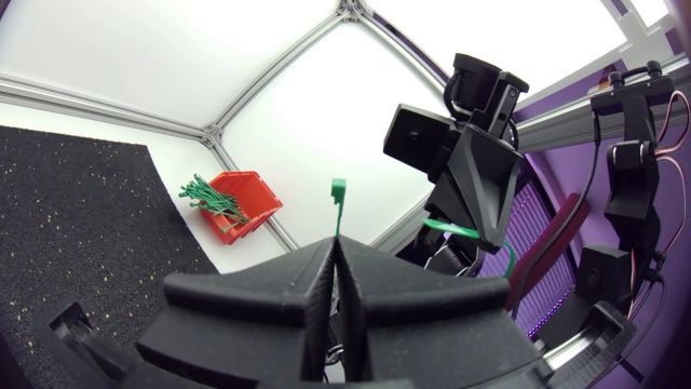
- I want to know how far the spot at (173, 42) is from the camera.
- 44.8 centimetres
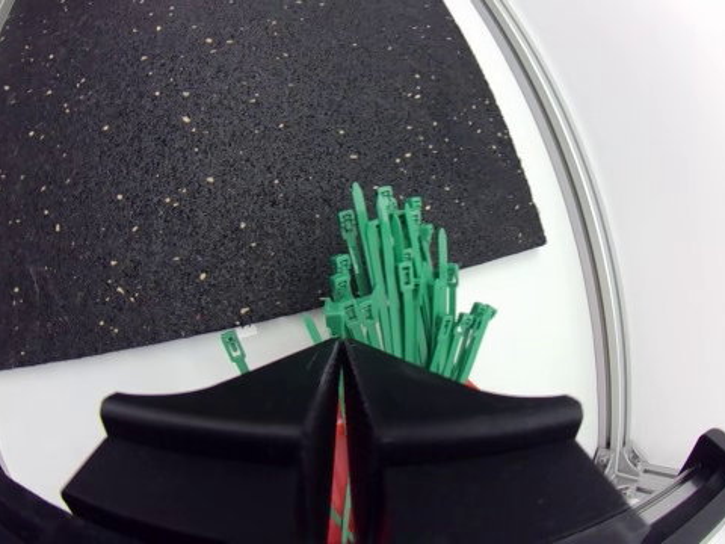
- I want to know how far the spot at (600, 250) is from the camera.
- 34.5 centimetres
